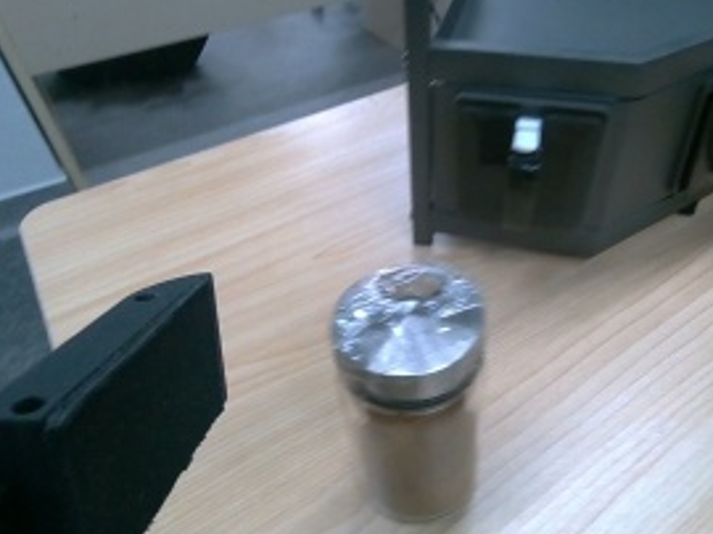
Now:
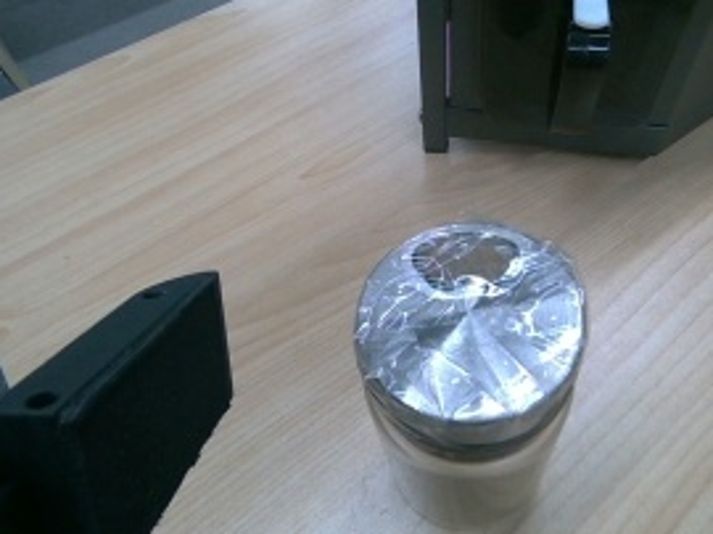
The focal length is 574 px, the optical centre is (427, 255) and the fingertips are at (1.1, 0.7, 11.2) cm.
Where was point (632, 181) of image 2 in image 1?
[577, 274]
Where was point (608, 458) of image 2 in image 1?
[532, 479]
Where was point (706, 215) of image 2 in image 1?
[634, 302]
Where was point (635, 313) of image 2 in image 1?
[566, 372]
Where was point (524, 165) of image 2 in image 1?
[491, 258]
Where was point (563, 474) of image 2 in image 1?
[494, 488]
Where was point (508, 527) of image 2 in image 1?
[444, 525]
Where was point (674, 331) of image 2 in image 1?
[597, 387]
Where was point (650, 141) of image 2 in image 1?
[588, 241]
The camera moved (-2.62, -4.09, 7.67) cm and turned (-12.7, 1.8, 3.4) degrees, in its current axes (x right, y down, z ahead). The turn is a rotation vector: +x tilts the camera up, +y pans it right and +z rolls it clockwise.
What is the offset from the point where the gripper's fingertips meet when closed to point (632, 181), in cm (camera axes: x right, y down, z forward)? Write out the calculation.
In image 1: (577, 274)
Lens distortion: small
With the camera's turn undone = (577, 274) rotated by (12.7, -1.8, -3.4) degrees = (558, 137)
Shift in x = 558 - 632 = -74 px
Pixels from centre = 558 - 427 = 131 px
Depth = (focal length * move right - pixels from centre * move ahead) / shift = (574 * (-2.62) - 131 * 7.67) / (-74) = (-1503.88 - 1004.77) / (-74) = -2508.65 / (-74) = 33.9 cm
Right of the camera = (x - centre x) * depth / focal length = (632 - 427) * 33.9 / 574 = 12.1 cm
Down from the camera = (y - centre y) * depth / focal length = (181 - 255) * 33.9 / 574 = -4.4 cm
From the fingertips = (right, down, depth) - fingertips = (12.1, -4.4, 33.9) - (1.1, 0.7, 11.2) = (11.0, -5.1, 22.7) cm
Between the fingers? no
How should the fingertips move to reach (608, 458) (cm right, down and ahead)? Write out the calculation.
In image 1: (532, 479)
Lens distortion: small
With the camera's turn undone = (532, 479) rotated by (12.7, -1.8, -3.4) degrees = (517, 336)
Shift in y = 336 - 458 = -122 px
Pixels from centre = 336 - 255 = 81 px
Depth = (focal length * move down - pixels from centre * move ahead) / shift = (574 * (-4.09) - 81 * 7.67) / (-122) = (-2347.66 - 621.27) / (-122) = -2968.93 / (-122) = 24.3 cm
Right of the camera = (x - centre x) * depth / focal length = (608 - 427) * 24.3 / 574 = 7.7 cm
Down from the camera = (y - centre y) * depth / focal length = (458 - 255) * 24.3 / 574 = 8.6 cm
From the fingertips = (right, down, depth) - fingertips = (7.7, 8.6, 24.3) - (1.1, 0.7, 11.2) = (6.6, 7.9, 13.1) cm
Between the fingers? no
